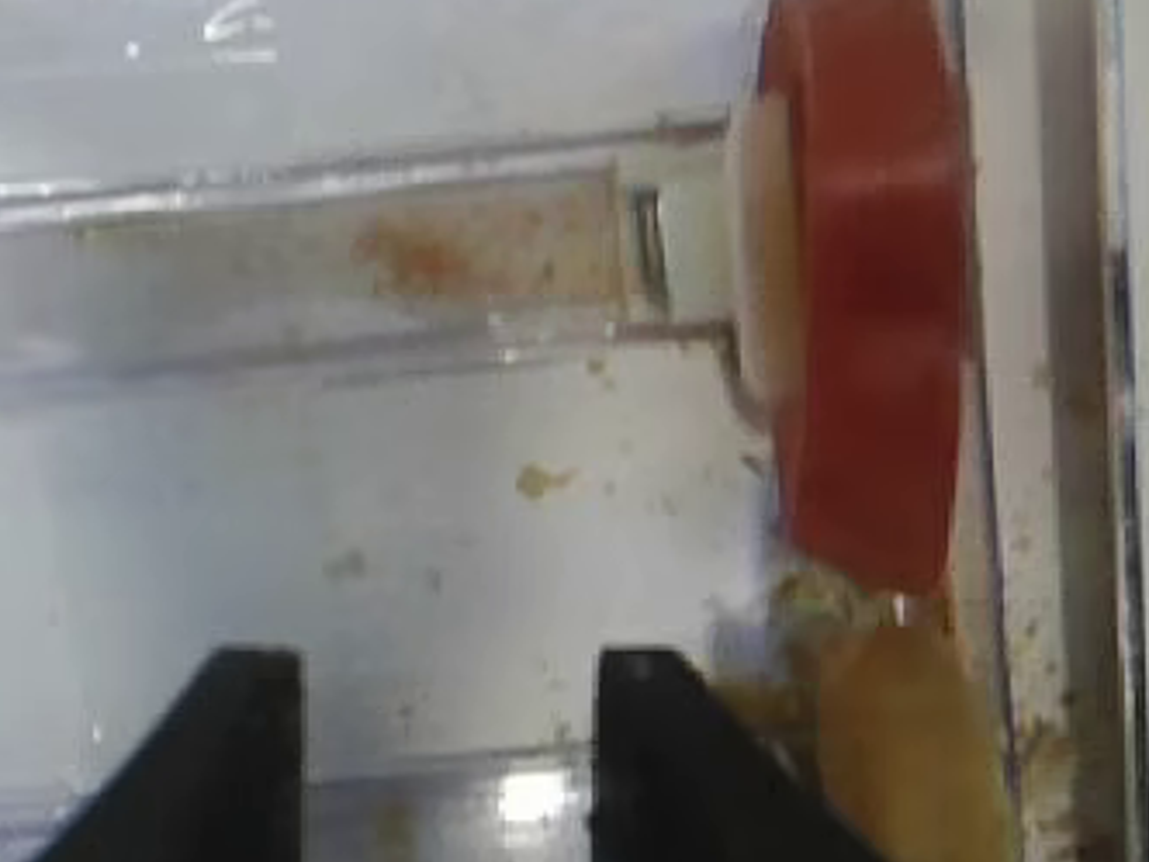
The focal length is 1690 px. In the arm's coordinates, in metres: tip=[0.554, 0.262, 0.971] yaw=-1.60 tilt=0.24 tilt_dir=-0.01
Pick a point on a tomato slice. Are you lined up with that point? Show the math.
Tomato slice: at (866, 434)
Where the gripper would land: (438, 430)
Offset right in the picture ~ 0.050 m
Offset up in the picture ~ 0.011 m
Picture right, in the arm's axes = (cos(yaw), sin(yaw)) = (cos(-1.60), sin(-1.60)) = (-0.029, -1.000)
Picture up, in the arm's axes = (-sin(yaw), cos(yaw)) = (1.000, -0.029)
Move = offset right * picture right + offset up * picture up = 0.050 * (-0.029, -1.000) + 0.011 * (1.000, -0.029) = (0.010, -0.050) m
Target = tip + move = (0.554, 0.262) + (0.010, -0.050) = (0.564, 0.212) m
Distance to move = sqrt(0.010**2 + (-0.050)**2) = 0.051 m
Lined up (within 0.02 m)? 0.051 >= 0.02, so no
